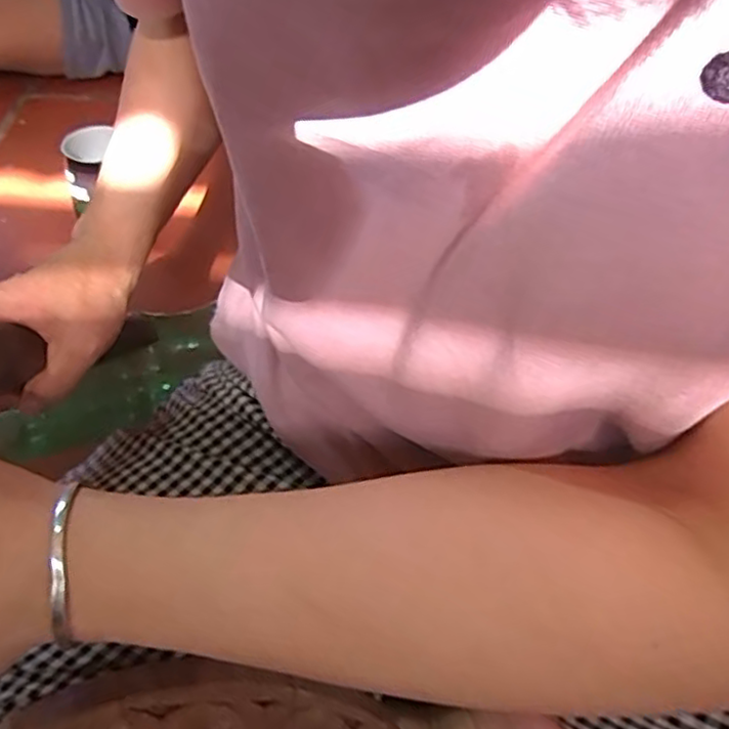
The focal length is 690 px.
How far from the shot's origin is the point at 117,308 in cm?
36.3

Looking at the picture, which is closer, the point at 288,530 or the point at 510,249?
the point at 510,249

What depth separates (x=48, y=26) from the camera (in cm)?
109.3

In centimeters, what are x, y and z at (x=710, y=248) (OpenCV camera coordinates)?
(6.6, -2.4, 15.0)

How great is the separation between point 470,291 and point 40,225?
0.733 meters

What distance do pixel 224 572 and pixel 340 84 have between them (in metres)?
0.149

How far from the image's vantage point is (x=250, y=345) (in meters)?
0.347

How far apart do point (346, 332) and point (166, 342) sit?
0.350m

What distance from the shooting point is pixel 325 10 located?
0.595 feet

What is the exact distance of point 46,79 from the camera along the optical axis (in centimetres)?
104.8

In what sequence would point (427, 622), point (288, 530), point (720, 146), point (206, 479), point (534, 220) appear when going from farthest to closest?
point (206, 479)
point (288, 530)
point (427, 622)
point (534, 220)
point (720, 146)

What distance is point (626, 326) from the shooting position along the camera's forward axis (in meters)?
0.170

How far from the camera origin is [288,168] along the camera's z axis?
0.694 ft

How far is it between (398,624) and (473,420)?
69 millimetres

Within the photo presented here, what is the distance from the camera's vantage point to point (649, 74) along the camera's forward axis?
0.473 feet

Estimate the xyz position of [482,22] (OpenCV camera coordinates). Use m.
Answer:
(0.026, -0.080, 0.161)

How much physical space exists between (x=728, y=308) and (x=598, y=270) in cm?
2.5

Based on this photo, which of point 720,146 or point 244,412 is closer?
point 720,146

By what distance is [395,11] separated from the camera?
17.0cm

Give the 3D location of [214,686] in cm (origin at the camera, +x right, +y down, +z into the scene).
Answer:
(-6.1, 12.5, 27.6)

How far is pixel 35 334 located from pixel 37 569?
151 millimetres

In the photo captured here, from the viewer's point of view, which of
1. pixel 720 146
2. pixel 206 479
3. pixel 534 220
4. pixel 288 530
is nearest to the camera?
pixel 720 146

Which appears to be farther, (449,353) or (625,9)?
(449,353)
